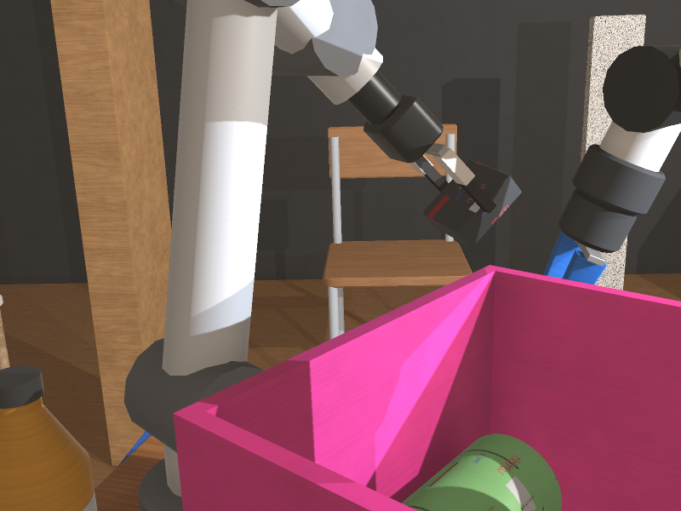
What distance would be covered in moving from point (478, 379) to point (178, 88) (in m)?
3.043

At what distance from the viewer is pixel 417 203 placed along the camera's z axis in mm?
3451

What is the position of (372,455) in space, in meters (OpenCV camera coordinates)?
(0.020, 0.128, 0.461)

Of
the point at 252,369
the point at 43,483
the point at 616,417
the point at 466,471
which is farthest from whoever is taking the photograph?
the point at 252,369

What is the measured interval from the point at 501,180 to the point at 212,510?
538 millimetres

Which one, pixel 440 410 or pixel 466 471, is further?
pixel 440 410

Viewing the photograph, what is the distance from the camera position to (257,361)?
104.46 inches

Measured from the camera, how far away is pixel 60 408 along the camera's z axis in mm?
2345

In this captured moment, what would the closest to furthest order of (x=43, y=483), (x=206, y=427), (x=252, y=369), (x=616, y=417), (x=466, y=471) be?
(x=206, y=427) < (x=43, y=483) < (x=466, y=471) < (x=616, y=417) < (x=252, y=369)

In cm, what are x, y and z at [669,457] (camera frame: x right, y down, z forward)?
(22.4, 13.7, 49.0)

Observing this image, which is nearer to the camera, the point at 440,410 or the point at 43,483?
the point at 43,483

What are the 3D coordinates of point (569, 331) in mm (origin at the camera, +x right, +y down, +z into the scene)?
(165, 55, 518)

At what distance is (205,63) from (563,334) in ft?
1.072

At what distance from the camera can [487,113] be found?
3.322m

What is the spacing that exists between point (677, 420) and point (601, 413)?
0.052 meters

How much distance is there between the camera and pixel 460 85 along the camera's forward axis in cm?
329.2

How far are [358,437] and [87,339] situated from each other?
8.787 ft

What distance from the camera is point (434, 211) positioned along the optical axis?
0.822 meters

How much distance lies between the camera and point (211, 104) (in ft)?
1.742

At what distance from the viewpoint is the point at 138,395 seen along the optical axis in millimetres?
588

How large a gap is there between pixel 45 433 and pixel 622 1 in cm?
332.0

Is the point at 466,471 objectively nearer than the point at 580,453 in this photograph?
Yes

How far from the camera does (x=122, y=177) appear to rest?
5.773 feet
